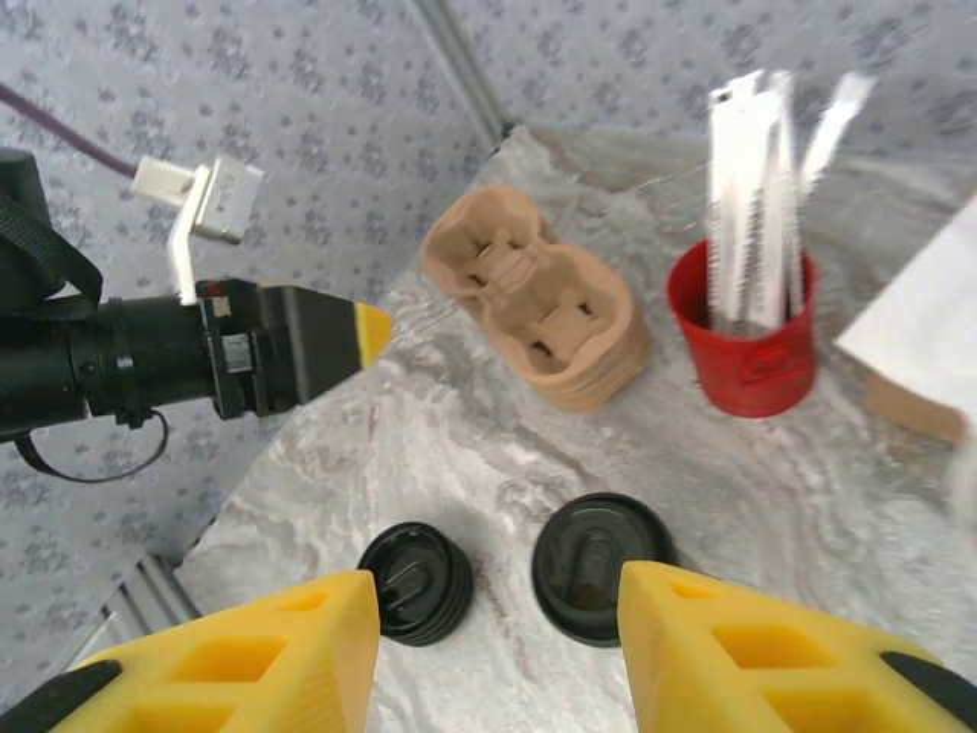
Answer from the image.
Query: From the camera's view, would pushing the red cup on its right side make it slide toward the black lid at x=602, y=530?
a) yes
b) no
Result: a
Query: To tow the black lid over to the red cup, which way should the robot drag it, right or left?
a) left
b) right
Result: b
